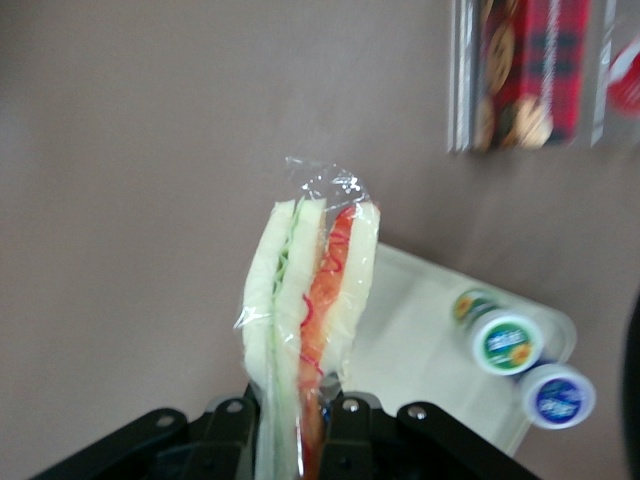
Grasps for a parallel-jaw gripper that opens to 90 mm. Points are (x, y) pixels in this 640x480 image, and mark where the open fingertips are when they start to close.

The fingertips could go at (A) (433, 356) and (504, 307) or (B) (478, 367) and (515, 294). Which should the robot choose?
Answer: B

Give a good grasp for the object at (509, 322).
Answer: [[461, 356], [530, 304]]

